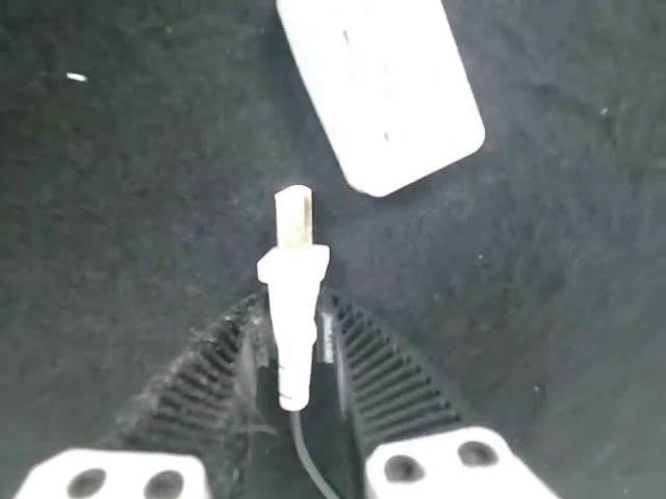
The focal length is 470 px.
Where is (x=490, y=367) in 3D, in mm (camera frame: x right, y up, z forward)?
(48, -37, 140)

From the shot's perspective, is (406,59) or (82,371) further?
(82,371)

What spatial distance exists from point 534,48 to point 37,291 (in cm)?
13.5

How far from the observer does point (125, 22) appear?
102 mm

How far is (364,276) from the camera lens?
0.126m

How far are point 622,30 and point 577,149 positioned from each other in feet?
0.106

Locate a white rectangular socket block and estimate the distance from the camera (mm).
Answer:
(380, 88), 96 mm

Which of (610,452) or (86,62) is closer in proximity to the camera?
(86,62)

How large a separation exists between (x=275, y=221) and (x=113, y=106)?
0.145ft

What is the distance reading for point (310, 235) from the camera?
11.6cm

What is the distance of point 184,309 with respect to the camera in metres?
0.119

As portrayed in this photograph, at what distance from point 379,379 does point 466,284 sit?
0.163ft

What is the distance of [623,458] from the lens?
0.160m

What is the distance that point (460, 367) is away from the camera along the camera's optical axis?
5.45 inches

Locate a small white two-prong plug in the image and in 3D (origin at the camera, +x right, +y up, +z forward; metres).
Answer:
[293,270], at (-0.008, -0.007, 0.109)

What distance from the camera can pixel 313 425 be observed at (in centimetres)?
13.3

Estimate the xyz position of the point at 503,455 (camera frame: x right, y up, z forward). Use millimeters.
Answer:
(28, -34, 76)

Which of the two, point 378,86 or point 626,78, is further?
point 626,78

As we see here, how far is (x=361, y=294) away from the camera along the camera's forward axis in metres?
0.127
